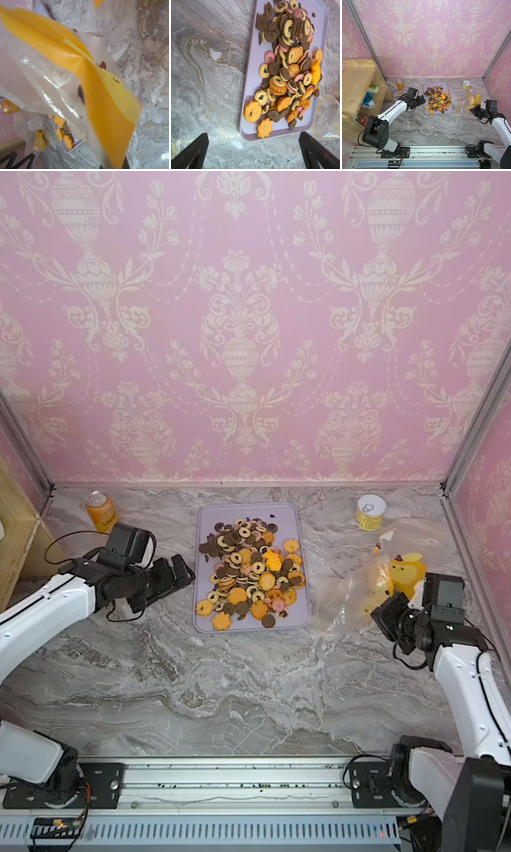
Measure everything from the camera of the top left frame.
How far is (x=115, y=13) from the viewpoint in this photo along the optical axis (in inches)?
7.21

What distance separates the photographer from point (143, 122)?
181mm

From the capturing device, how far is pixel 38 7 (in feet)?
1.298

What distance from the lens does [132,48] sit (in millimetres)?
170

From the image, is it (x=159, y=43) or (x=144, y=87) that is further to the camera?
(x=144, y=87)

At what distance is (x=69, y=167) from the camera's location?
47.7 cm

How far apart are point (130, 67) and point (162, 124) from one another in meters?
0.090

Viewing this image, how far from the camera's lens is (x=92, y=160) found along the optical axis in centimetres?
33.6

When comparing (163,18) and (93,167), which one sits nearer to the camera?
(163,18)

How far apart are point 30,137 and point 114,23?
22.21 inches

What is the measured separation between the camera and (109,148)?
74 mm

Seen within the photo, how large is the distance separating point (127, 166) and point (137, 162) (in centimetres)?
17.7

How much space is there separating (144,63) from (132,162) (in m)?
0.171

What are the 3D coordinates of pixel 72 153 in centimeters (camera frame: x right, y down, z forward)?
(-3.2, 20.7, 42.7)

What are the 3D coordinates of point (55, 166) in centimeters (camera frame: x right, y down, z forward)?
(-11.9, 34.3, 61.1)

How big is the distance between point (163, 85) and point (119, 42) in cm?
9.2

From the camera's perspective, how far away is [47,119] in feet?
1.899

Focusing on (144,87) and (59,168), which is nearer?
(144,87)

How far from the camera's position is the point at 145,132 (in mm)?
180

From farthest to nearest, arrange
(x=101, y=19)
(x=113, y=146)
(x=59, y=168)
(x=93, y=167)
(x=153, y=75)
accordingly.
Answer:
1. (x=59, y=168)
2. (x=93, y=167)
3. (x=101, y=19)
4. (x=153, y=75)
5. (x=113, y=146)

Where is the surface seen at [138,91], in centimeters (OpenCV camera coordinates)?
(8.4, 1.0, 17.7)

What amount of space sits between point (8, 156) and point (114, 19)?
416mm

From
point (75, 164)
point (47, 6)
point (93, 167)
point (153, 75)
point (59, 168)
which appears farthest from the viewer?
point (59, 168)
